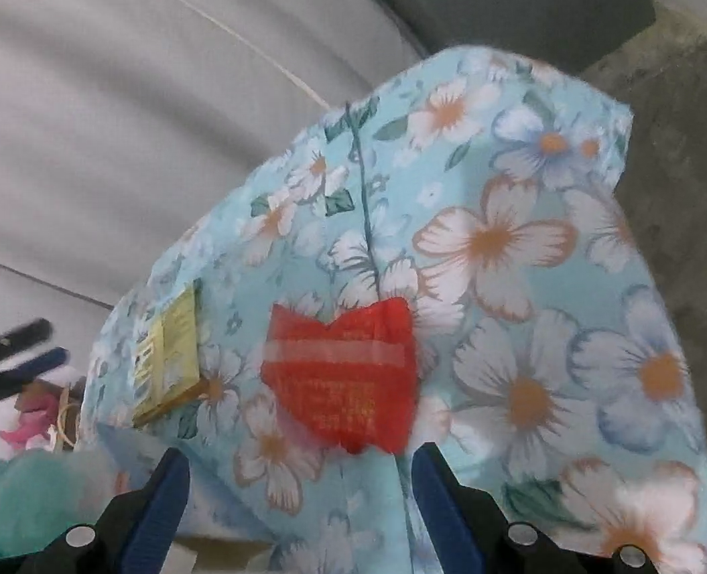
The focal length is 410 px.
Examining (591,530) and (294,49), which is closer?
(591,530)

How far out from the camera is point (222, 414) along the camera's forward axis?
0.779 ft

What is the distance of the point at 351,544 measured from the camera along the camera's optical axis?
150mm

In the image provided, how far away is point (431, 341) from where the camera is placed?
0.178 meters

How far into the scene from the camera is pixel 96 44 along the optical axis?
2.300 ft

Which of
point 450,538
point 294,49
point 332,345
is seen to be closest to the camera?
point 450,538

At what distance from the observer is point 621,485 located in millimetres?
108

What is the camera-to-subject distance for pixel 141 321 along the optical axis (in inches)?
15.48

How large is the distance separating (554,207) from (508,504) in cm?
12.5

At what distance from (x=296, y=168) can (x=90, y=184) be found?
102.1cm

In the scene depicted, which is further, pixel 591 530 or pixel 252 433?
pixel 252 433

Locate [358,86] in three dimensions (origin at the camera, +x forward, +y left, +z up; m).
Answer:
(0.934, -0.025, 0.496)

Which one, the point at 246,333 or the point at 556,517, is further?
the point at 246,333

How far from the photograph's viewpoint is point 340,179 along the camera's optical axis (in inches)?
10.20

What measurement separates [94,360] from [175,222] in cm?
81.6

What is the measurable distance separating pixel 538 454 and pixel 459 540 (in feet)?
0.245

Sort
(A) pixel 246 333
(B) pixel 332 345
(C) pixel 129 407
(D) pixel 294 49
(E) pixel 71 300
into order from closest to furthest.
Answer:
(B) pixel 332 345, (A) pixel 246 333, (C) pixel 129 407, (D) pixel 294 49, (E) pixel 71 300

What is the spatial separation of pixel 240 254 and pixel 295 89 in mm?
780

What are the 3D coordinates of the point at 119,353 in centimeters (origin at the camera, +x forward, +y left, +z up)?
(41.0, 26.4, -6.9)

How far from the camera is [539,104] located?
205mm

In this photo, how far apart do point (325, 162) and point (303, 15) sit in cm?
72.6

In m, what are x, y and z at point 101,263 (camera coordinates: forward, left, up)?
(1.212, 0.841, 0.109)

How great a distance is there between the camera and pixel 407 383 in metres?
0.165
